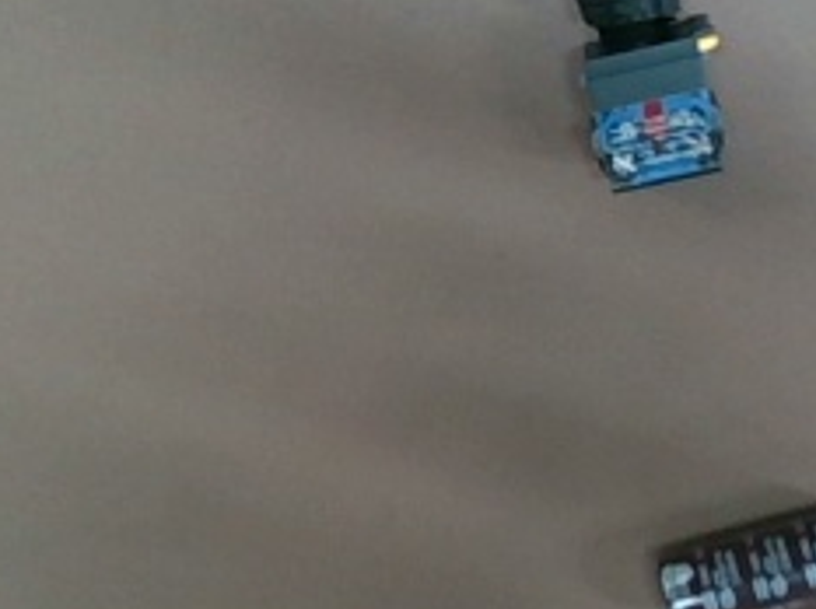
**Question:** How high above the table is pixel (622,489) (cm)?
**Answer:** ~0.0 cm

